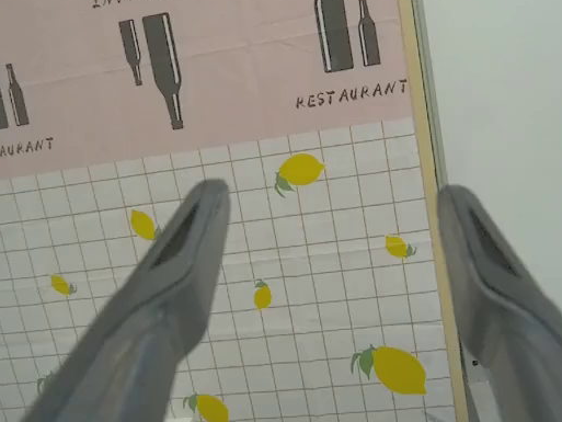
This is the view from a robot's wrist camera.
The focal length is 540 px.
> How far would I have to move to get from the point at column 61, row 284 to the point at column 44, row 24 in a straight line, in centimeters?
45.5 cm
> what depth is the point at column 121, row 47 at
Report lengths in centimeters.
87.1 cm
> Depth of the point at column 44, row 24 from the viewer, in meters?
0.886 m
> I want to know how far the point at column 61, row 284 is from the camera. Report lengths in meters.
1.008 m
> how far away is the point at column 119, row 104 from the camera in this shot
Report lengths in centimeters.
89.6 cm
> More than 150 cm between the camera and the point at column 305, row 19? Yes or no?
No
